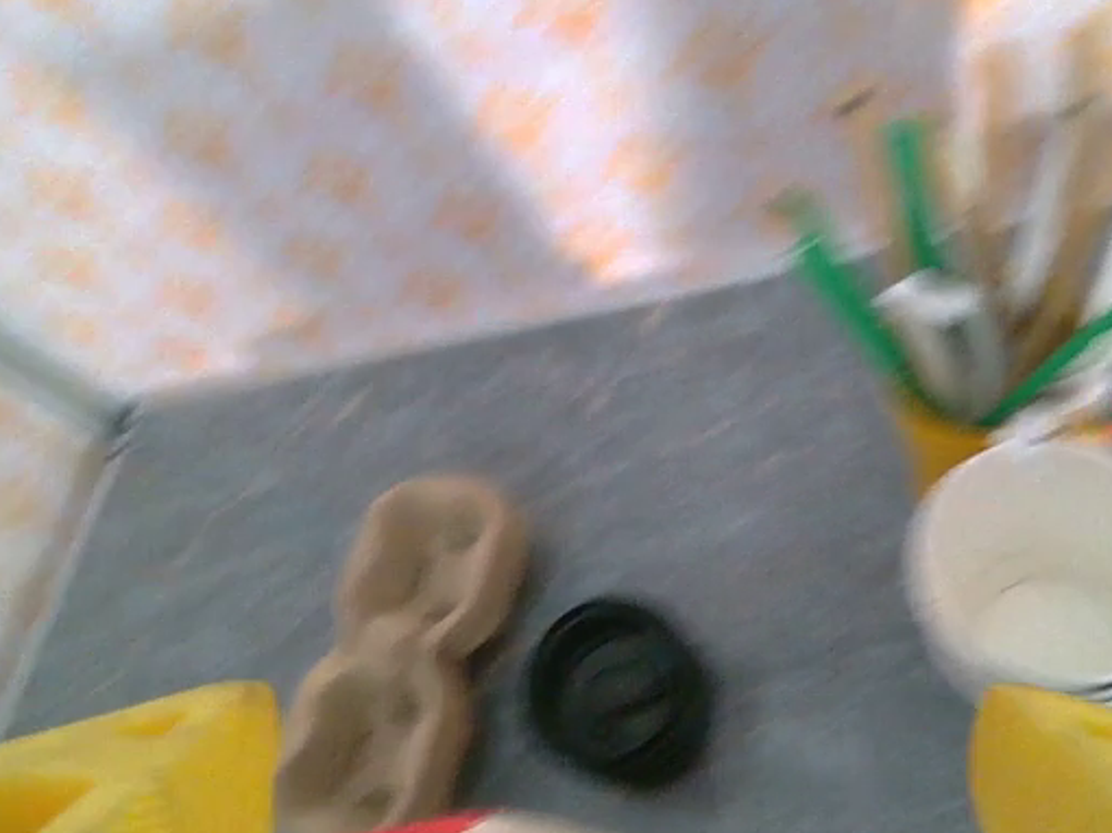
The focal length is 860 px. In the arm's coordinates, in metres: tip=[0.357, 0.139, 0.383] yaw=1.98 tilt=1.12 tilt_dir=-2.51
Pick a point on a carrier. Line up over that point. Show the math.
Carrier: pixel (402, 653)
Where the gripper would land: below the picture
Offset right in the picture: about -0.269 m
Offset up in the picture: about 0.139 m
Picture right, in the arm's axes = (cos(yaw), sin(yaw)) = (cos(1.98), sin(1.98)) = (-0.398, 0.917)
Picture up, in the arm's axes = (-sin(yaw), cos(yaw)) = (-0.917, -0.398)
Move = offset right * picture right + offset up * picture up = -0.269 * (-0.398, 0.917) + 0.139 * (-0.917, -0.398) = (-0.020, -0.302) m
New position = tip + move = (0.357, 0.139) + (-0.020, -0.302) = (0.337, -0.163) m
Distance to move = sqrt((-0.020)^2 + (-0.302)^2) = 0.303 m
Lined up before moving (within 0.02 m)? 0.303 >= 0.02, so no
